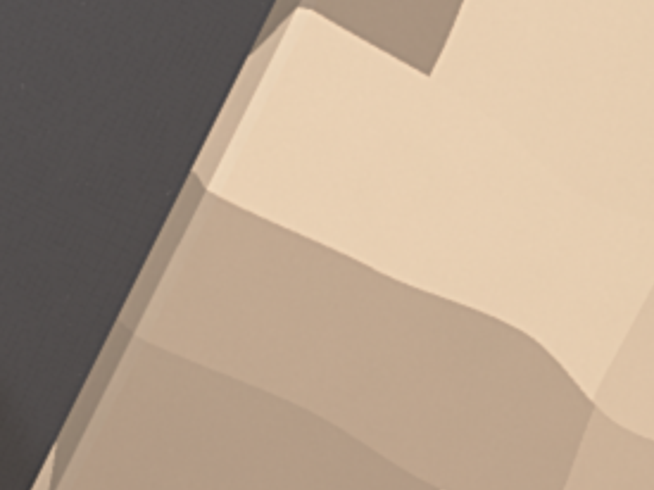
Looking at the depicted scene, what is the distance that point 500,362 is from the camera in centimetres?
16.4

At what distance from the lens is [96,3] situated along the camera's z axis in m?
0.92

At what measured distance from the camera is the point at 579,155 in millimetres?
165

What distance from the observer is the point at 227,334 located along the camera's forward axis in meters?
0.15
